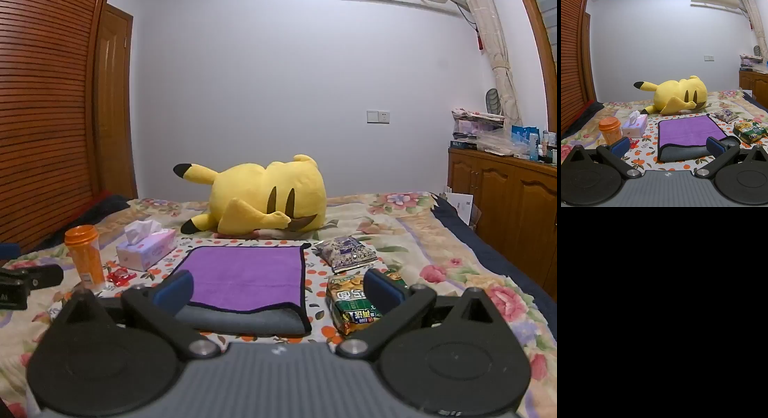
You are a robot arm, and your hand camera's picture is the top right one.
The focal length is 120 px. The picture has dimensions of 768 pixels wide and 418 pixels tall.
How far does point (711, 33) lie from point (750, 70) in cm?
89.9

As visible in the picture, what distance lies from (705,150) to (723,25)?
2.165 m

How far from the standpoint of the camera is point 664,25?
1610 millimetres

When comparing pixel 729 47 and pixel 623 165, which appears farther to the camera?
pixel 729 47

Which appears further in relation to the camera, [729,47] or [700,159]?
[729,47]

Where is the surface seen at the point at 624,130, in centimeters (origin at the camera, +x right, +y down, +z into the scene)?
(-18.7, 12.4, 51.5)

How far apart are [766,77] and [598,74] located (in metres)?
2.591

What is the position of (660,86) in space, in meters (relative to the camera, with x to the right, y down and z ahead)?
(-0.029, -0.122, 0.833)

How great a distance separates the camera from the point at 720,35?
163.7 centimetres

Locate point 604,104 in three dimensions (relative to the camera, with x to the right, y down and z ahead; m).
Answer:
(-0.578, 0.002, 1.039)

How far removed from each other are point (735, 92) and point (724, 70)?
2.916 feet

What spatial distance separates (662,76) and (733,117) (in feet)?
4.657

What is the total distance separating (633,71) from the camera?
1815 millimetres

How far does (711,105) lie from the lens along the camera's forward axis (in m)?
0.897

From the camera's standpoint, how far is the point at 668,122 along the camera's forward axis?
64.6 cm

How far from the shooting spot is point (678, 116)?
0.716 m

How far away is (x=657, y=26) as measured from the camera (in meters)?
1.618

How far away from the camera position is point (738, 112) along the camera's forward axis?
706 millimetres

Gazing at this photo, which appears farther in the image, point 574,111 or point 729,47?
point 729,47

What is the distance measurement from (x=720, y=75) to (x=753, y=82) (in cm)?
59.5

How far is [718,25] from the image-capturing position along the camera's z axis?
5.200ft

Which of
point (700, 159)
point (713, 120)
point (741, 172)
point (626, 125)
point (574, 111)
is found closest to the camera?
point (741, 172)

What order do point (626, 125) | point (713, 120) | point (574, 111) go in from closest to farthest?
point (626, 125) < point (713, 120) < point (574, 111)
